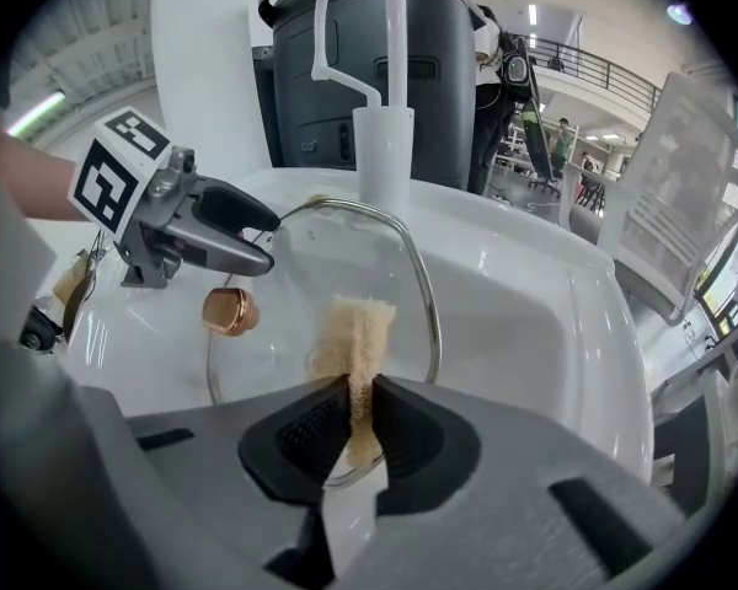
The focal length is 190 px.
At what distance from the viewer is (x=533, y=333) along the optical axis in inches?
4.63

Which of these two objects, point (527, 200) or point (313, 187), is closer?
point (313, 187)

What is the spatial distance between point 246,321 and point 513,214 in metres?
0.273

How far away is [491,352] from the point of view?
13.5cm

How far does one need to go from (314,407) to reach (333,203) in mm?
211

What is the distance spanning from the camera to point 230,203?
0.165m

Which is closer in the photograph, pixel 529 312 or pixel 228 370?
pixel 529 312

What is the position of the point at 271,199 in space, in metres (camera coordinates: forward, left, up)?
(0.290, 0.180, 0.174)

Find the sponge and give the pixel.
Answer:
(353,343)

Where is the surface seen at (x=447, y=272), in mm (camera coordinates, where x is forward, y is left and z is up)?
(150, -66, 19)

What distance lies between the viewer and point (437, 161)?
340mm

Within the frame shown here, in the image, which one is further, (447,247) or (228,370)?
(228,370)

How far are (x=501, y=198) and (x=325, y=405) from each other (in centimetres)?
260.2

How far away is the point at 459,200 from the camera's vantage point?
18.5 cm

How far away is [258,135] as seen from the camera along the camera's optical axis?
14.40 inches

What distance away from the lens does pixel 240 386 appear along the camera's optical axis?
0.218 meters

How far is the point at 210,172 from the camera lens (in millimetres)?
321

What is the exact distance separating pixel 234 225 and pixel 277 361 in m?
0.197
